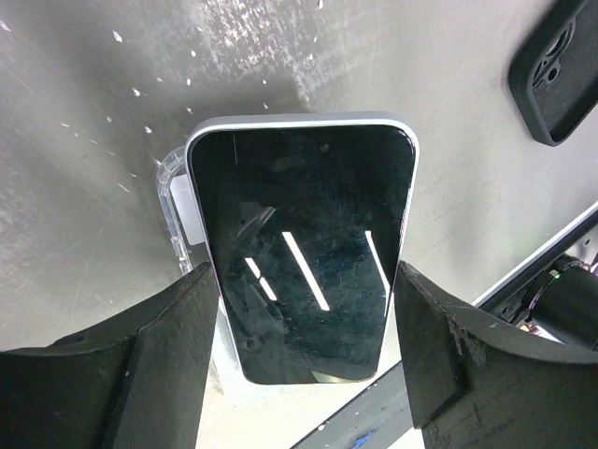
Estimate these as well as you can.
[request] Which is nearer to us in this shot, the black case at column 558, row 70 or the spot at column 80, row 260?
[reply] the spot at column 80, row 260
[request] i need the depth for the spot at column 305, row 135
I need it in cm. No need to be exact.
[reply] 11 centimeters
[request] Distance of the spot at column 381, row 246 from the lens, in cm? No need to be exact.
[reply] 13 centimeters
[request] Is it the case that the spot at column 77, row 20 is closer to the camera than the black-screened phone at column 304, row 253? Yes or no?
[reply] yes
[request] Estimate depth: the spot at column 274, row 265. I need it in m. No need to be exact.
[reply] 0.13 meters
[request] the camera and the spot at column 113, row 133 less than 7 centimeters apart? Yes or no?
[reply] no
